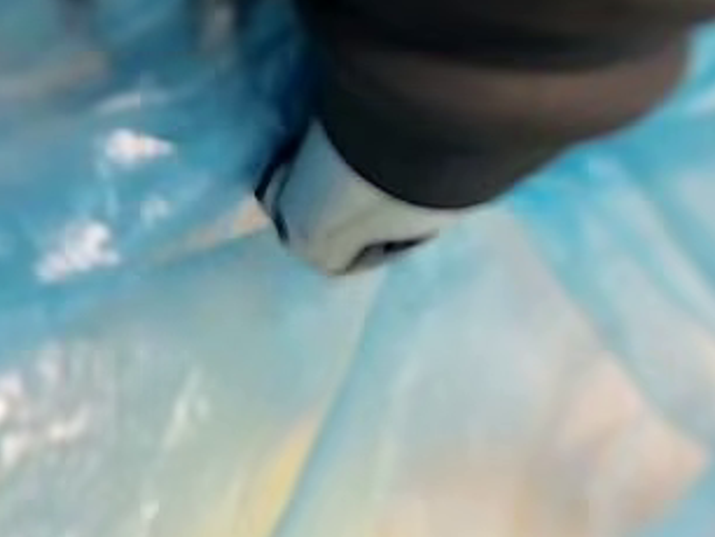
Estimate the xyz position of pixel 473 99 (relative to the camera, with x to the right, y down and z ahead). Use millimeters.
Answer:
(12, -18, 74)

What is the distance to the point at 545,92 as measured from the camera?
0.074 metres

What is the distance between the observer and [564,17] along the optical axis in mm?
65

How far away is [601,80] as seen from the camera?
7.4 centimetres

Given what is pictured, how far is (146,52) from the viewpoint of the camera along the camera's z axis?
11.5cm

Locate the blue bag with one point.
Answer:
(5, 372)

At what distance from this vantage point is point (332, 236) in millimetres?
105

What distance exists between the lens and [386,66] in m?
0.074

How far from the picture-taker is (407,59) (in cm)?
7.3

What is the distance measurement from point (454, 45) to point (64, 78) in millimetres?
78

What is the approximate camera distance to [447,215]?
0.092 metres

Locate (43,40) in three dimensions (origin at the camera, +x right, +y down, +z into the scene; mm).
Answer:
(-55, -40, 114)

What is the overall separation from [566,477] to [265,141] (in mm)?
118
